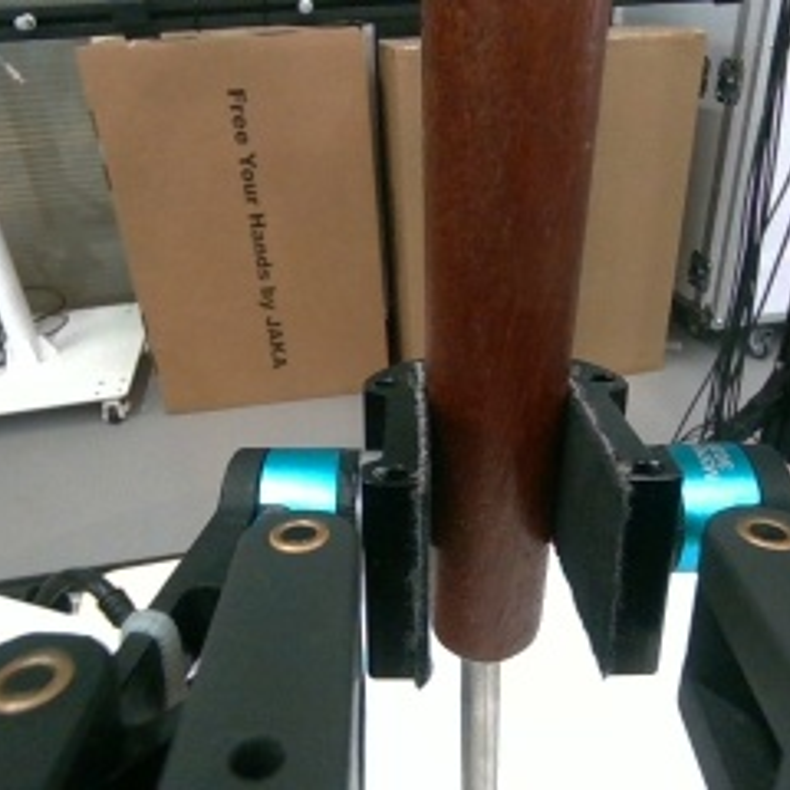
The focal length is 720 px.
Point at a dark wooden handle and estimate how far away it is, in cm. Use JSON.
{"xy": [515, 54], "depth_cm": 7.4}
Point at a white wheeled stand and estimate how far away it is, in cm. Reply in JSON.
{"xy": [77, 370], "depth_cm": 204.9}
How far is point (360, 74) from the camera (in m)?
1.620
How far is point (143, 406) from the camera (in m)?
1.999
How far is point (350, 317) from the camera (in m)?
1.899
